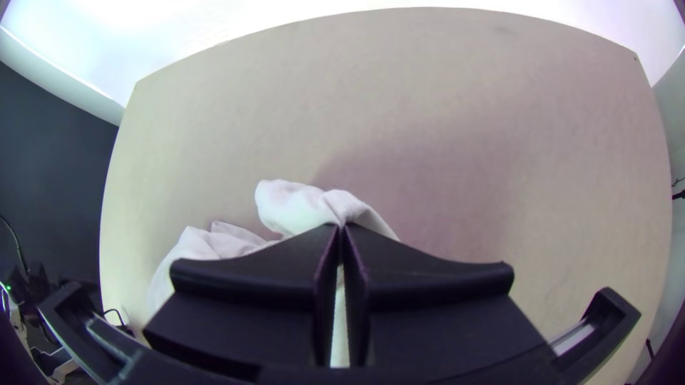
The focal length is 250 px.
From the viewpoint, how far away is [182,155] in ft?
1.090

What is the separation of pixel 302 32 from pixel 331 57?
79mm

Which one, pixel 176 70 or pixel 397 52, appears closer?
pixel 397 52

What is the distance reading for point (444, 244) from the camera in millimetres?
192

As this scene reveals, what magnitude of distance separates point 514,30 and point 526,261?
266 mm

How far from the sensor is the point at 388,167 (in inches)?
8.93

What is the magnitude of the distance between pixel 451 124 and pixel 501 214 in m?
0.097

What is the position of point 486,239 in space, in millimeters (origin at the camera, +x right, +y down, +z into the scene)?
(127, 68, 180)

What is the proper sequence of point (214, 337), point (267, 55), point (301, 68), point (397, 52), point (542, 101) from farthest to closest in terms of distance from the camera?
point (267, 55), point (301, 68), point (397, 52), point (542, 101), point (214, 337)

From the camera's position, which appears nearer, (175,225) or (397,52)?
(397,52)

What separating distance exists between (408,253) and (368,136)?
0.613 ft

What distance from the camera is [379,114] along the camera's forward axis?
244 mm

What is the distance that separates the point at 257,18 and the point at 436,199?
38.4 centimetres

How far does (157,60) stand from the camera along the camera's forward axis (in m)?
0.453

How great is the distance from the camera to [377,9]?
0.286m

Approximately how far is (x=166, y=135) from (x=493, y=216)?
50.0cm

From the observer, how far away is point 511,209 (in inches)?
7.02

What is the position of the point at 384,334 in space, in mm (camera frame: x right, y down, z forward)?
(7, 28, 32)

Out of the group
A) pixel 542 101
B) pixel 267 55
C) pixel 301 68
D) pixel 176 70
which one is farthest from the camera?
pixel 176 70

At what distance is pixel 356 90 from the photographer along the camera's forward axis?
26.0 centimetres

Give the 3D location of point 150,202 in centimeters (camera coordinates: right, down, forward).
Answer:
(-34.4, 7.3, 33.9)

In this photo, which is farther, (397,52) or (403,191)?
(397,52)

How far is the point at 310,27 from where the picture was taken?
315mm
